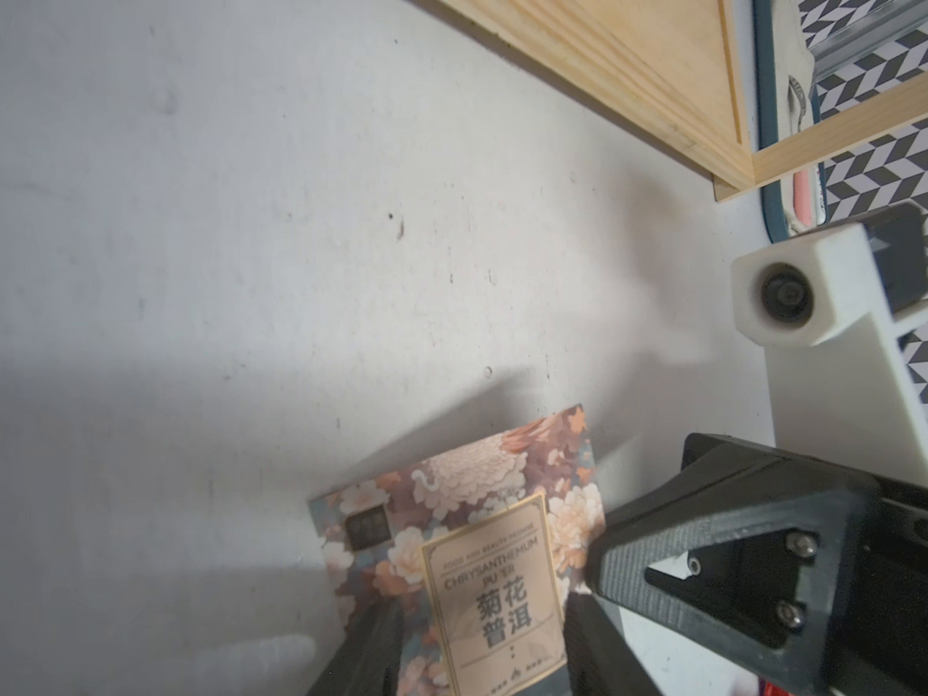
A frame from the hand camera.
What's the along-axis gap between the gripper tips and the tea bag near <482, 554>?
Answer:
about 1.7 cm
